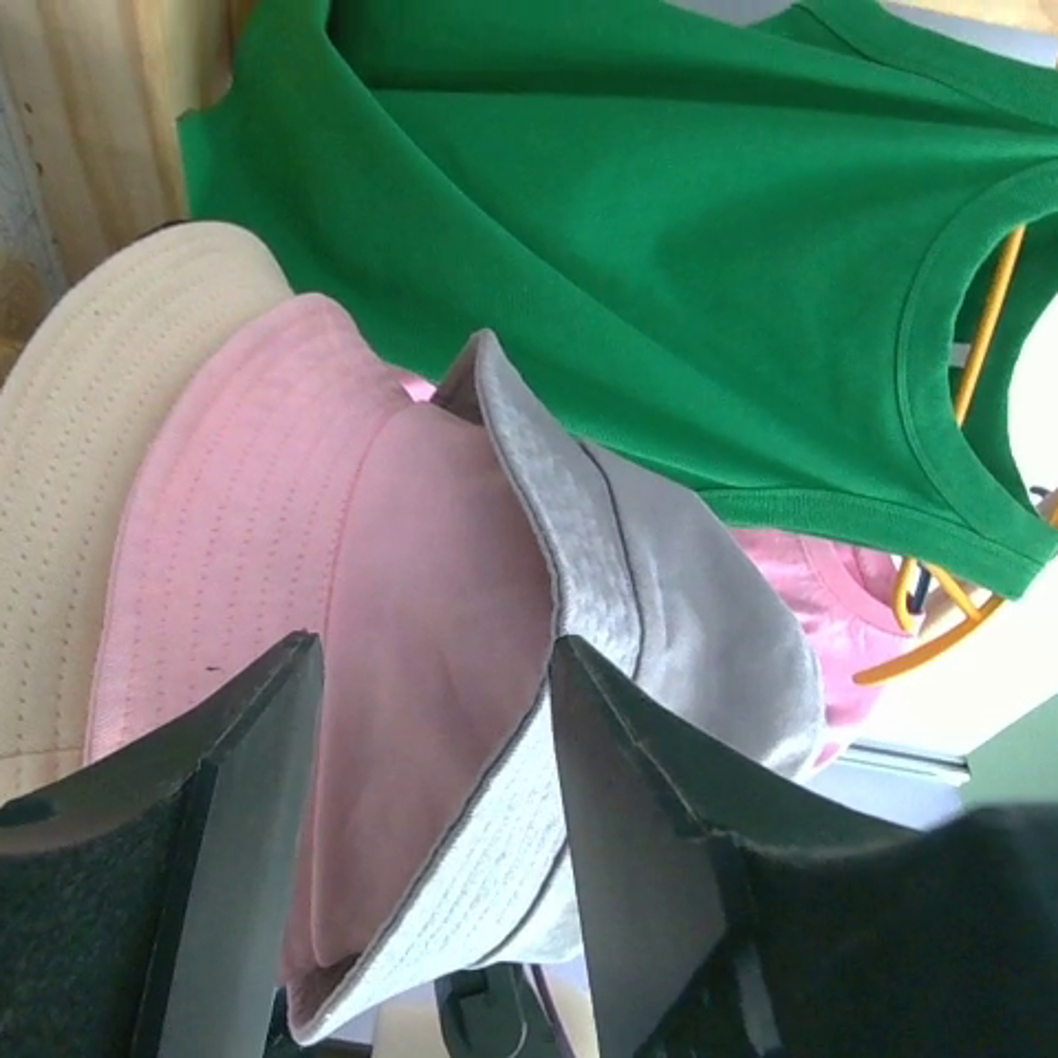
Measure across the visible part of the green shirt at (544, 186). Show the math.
True span: about 41.4 cm
Edge pixels: (226, 95), (1031, 327)
Span in pixels = sqrt((1031 - 226)^2 + (327 - 95)^2) = 838 px
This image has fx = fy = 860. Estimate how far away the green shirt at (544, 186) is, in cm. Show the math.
Depth = focal length * true span / span in pixels = 860 * 41.4 / 838 = 42.5 cm
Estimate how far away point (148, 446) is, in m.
0.212
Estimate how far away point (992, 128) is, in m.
0.377
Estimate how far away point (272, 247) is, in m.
0.425
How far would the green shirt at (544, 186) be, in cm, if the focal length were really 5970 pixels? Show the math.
Depth = focal length * true span / span in pixels = 5970 * 41.4 / 838 = 294.9 cm
